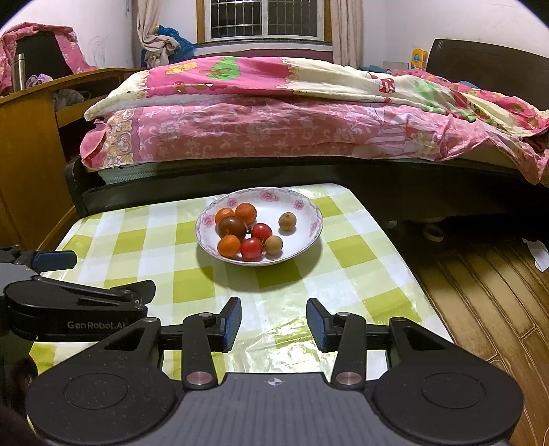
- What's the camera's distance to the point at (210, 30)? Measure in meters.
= 2.039
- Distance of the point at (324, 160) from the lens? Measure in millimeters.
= 474
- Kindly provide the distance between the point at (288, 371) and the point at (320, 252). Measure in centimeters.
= 17.8
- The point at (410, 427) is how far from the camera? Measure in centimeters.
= 3.5
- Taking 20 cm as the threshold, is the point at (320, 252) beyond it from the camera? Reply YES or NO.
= YES
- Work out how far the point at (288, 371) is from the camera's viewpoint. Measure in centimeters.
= 22.7
